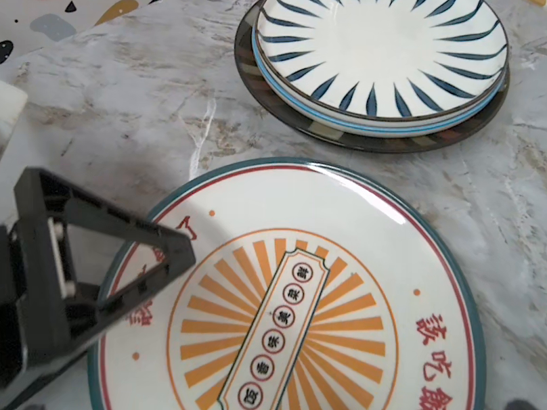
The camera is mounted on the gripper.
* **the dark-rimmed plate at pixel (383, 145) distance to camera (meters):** 0.308
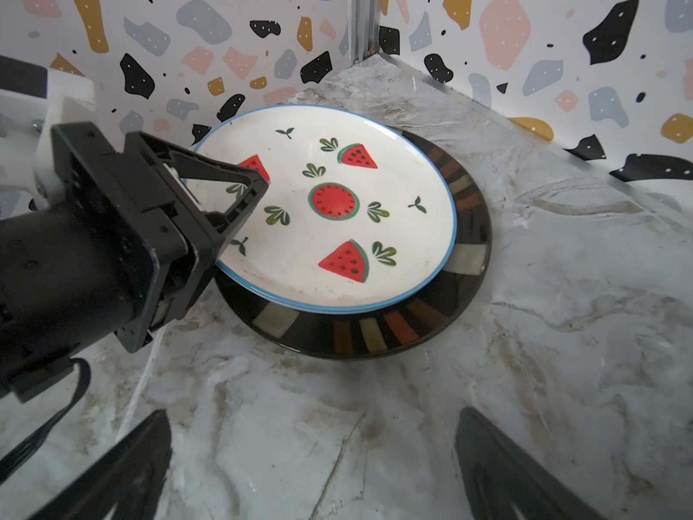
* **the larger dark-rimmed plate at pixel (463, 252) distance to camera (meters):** 0.224
